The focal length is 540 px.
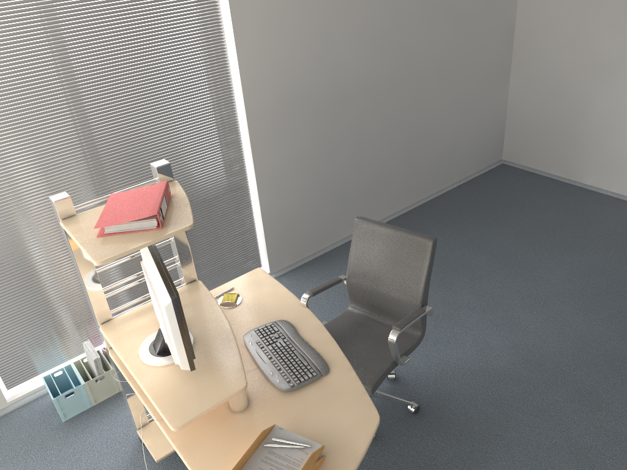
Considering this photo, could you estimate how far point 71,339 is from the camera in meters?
3.59

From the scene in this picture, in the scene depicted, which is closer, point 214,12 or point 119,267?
point 214,12

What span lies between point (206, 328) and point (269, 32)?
2096 millimetres

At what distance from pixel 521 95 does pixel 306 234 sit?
276 cm

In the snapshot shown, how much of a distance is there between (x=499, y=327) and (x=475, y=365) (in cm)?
42

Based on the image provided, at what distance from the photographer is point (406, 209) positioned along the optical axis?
5181 mm

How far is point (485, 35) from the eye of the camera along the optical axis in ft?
16.5

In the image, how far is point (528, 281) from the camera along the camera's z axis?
13.4 ft

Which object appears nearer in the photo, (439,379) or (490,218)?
(439,379)

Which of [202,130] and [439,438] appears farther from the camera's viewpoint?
[202,130]

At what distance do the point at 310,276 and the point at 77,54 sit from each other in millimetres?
2315

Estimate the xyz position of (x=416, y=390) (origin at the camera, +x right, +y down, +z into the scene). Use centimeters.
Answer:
(62, 94, 327)

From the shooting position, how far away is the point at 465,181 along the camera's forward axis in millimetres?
5624

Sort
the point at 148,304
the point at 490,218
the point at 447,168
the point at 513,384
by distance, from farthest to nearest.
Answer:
the point at 447,168, the point at 490,218, the point at 513,384, the point at 148,304

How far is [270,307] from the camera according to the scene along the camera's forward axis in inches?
114

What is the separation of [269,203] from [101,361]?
1.61m

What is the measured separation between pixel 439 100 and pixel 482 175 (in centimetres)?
116

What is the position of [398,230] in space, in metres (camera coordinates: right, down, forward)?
(0.45, -0.02, 2.86)

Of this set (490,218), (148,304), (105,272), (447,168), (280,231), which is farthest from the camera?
(447,168)

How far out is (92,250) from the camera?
6.86 ft

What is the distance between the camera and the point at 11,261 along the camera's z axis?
3.18 m

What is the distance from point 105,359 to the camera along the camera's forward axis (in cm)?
346

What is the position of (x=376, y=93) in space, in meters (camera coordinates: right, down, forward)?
(0.52, -1.15, 4.43)
